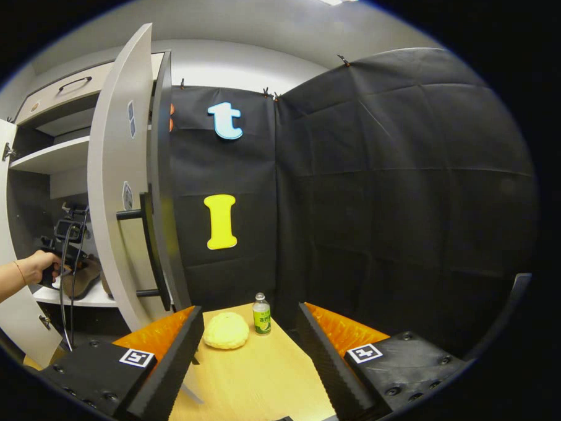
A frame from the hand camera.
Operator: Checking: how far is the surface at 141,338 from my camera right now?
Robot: The camera is 68 millimeters from the surface at 141,338.
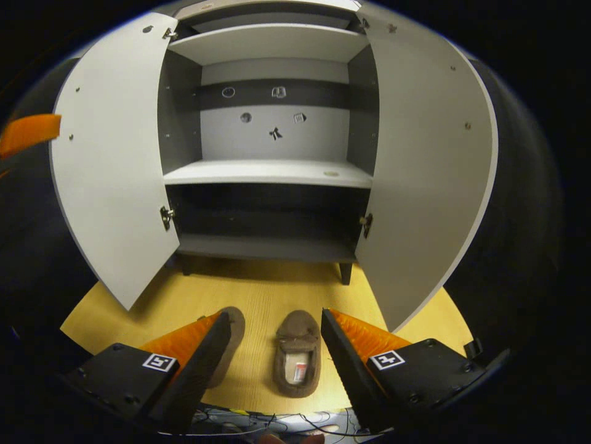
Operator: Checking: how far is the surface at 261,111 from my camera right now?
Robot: The camera is 546 millimeters from the surface at 261,111.
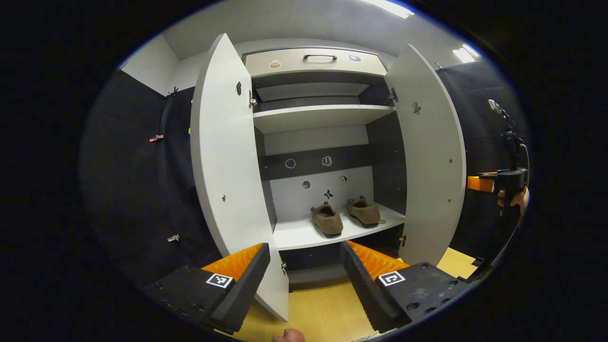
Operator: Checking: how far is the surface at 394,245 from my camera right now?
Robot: The camera is 525 millimeters from the surface at 394,245.
